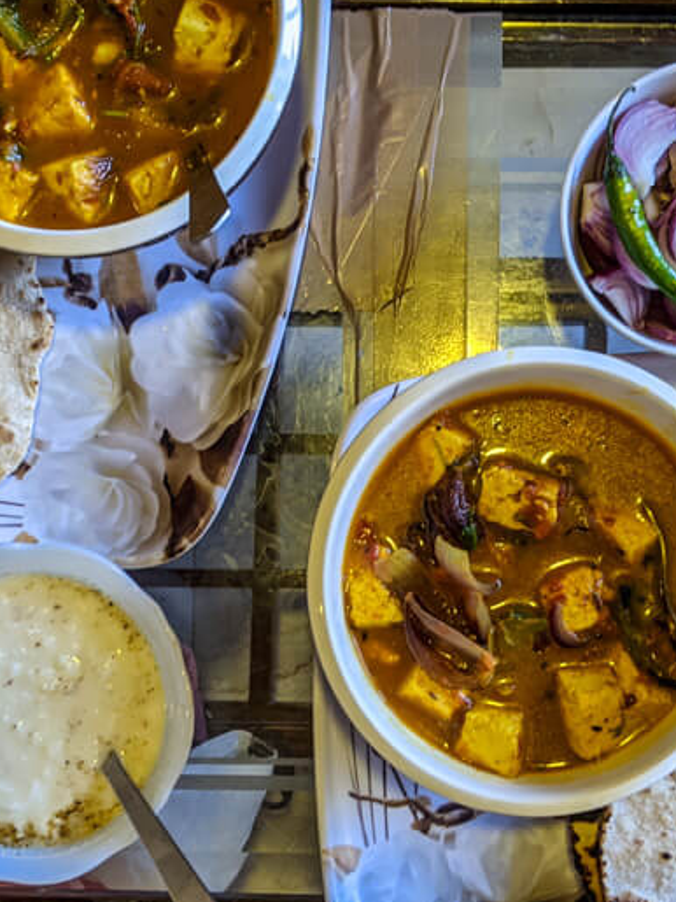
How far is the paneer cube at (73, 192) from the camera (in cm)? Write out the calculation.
Endpoints: (40, 177), (114, 177)
True span ≈ 2.6 cm
Span in the image = 114 − 40 = 74 px
Focal length ≈ 1300 px
Distance = focal length × true span / span in the image = 1300 × 2.6 / 74 = 45.7 cm
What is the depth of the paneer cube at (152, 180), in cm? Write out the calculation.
Endpoints: (124, 190), (182, 161)
True span ≈ 2.2 cm
Span in the image = √((182 − 124)² + (190 − 161)²) = 65 px
Distance = focal length × true span / span in the image = 1300 × 2.2 / 65 = 44.0 cm
